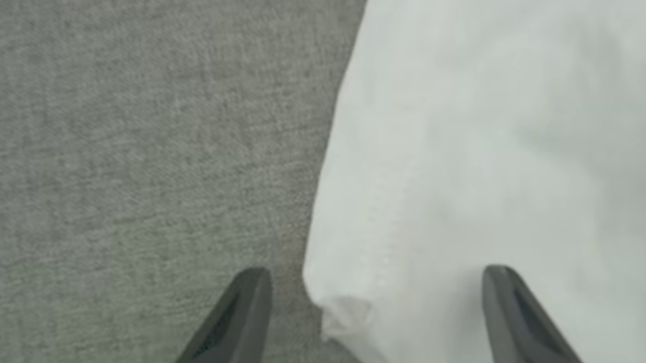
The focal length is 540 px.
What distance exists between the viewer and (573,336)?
0.11 meters

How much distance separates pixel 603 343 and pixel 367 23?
8.6cm

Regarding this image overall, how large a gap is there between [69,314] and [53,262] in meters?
0.01

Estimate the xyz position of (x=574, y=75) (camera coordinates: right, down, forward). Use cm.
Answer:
(5.3, -2.2, 11.4)

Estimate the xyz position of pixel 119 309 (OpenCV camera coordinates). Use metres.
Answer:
(-0.042, 0.027, 0.111)

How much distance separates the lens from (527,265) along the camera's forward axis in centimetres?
11.1

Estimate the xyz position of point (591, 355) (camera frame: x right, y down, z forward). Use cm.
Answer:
(5.8, 3.7, 10.7)

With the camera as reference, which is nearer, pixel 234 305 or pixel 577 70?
pixel 234 305

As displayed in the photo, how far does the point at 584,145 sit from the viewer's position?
113mm

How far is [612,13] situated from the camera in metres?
0.12

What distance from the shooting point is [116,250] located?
113mm

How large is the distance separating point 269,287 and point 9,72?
3.01 inches

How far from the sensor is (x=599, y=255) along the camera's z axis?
11.1 cm

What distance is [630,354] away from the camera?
0.351 ft

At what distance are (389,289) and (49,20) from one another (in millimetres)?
96

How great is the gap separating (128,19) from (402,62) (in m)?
0.06

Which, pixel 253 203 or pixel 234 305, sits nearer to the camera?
pixel 234 305

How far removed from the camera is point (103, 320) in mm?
110

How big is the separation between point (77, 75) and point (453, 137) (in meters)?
0.08

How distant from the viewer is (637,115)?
0.368 feet
